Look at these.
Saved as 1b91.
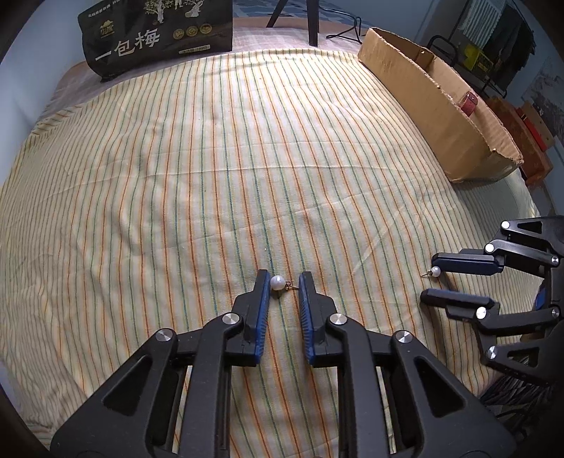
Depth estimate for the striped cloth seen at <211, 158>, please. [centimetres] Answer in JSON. {"estimate_cm": 15.1}
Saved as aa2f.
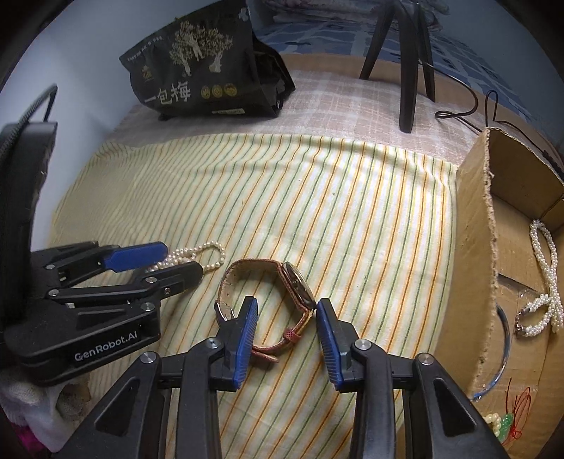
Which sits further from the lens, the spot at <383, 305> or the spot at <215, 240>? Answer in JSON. {"estimate": "spot at <215, 240>"}
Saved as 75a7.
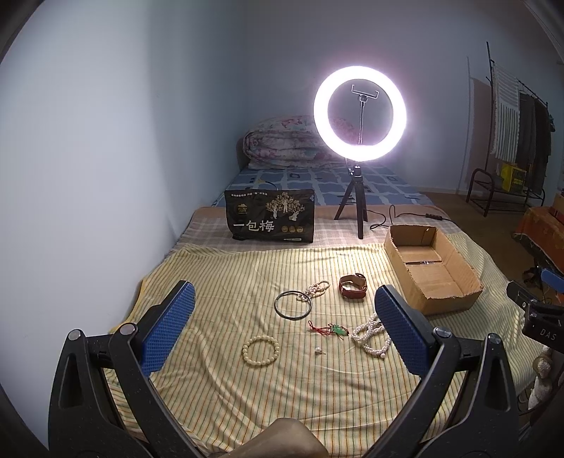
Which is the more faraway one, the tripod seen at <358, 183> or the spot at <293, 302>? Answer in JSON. {"estimate": "tripod seen at <358, 183>"}
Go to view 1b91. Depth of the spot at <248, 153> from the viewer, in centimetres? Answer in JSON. {"estimate_cm": 15.6}
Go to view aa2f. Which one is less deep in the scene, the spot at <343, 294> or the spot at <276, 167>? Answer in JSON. {"estimate": "spot at <343, 294>"}
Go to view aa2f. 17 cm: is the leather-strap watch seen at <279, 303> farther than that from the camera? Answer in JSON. {"estimate": false}
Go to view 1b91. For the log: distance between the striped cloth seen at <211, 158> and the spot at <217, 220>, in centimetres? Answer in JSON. {"estimate_cm": 5.1}
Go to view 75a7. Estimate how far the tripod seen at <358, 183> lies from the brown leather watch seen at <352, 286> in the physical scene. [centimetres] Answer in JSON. {"estimate_cm": 30.2}
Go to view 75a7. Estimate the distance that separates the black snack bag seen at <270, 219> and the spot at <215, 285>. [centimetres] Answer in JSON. {"estimate_cm": 22.7}
